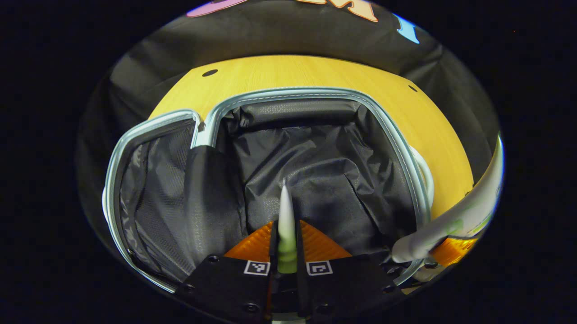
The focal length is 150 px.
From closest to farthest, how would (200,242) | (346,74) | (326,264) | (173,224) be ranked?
(326,264), (200,242), (173,224), (346,74)

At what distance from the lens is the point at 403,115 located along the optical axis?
30.3 centimetres

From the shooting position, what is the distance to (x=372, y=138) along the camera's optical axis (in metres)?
0.182

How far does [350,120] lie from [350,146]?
1.96 inches

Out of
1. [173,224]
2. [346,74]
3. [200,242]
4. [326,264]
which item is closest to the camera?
[326,264]

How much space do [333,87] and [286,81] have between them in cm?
19.0

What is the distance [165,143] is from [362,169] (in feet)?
1.013

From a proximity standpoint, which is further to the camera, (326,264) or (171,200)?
(171,200)

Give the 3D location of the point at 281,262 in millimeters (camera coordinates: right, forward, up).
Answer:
(-5, 89, -87)

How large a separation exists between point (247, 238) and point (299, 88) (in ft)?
0.651

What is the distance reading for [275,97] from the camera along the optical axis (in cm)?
16.8

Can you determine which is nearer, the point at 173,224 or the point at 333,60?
the point at 173,224

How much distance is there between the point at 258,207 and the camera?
6.54 inches

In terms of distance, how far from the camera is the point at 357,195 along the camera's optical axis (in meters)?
0.179

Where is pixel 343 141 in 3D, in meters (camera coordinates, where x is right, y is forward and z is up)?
(0.086, 0.212, 0.043)

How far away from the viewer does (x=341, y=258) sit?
61mm

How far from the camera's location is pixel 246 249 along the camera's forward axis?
8.2 cm

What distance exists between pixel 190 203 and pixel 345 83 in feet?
1.480

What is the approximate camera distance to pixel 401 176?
13.7 cm

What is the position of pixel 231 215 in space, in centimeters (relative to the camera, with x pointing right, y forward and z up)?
(-5.9, 13.3, -5.9)

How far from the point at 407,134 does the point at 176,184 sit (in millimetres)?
491

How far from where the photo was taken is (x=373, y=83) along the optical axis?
14.11 inches
